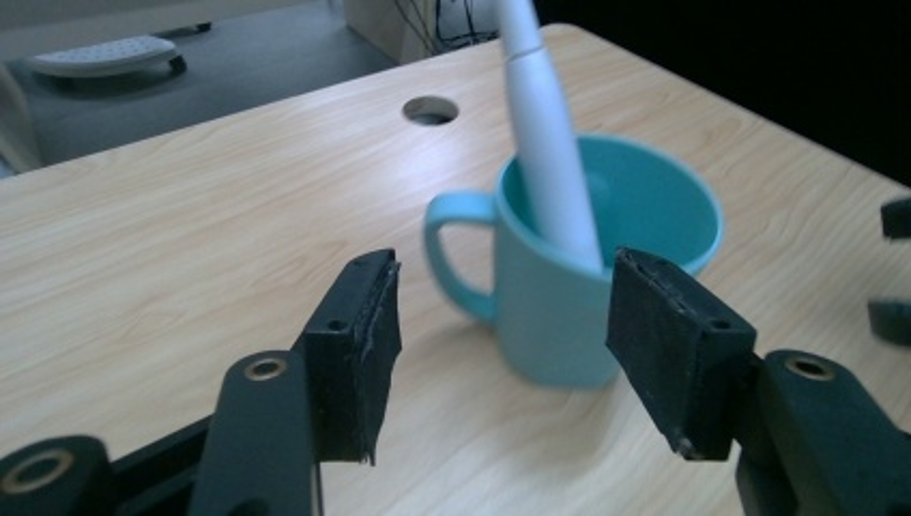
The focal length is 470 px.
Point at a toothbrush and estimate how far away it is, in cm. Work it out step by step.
Position in the image: (540, 110)
Edge pixels: (516, 144), (572, 130)
Size in pixels = √((572 − 516)² + (144 − 130)²) = 58 px
Real size ≈ 2.4 cm
Depth = focal length × real size ÷ size in pixels = 470 × 2.4 ÷ 58 = 19.4 cm
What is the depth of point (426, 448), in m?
0.214
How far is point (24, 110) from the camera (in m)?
1.367
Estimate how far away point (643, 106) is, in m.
0.426
